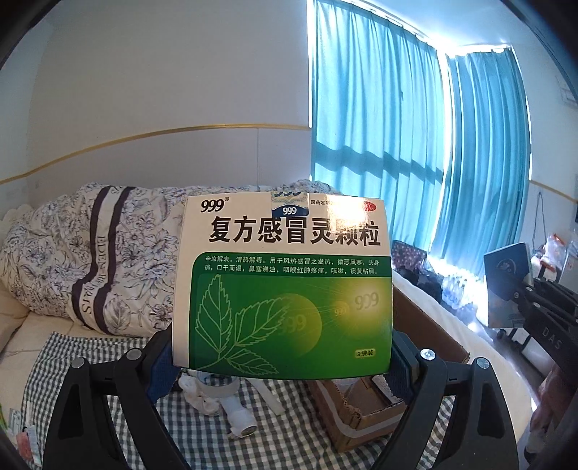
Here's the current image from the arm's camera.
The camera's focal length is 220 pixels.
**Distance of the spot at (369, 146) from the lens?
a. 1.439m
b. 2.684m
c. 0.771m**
a

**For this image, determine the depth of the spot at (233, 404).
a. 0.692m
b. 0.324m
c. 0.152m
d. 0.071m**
b

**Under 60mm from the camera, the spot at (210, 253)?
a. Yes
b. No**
b

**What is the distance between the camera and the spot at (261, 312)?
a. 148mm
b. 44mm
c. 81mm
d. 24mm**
c

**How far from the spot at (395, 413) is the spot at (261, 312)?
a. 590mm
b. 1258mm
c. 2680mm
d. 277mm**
d

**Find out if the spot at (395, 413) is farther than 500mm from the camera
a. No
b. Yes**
a

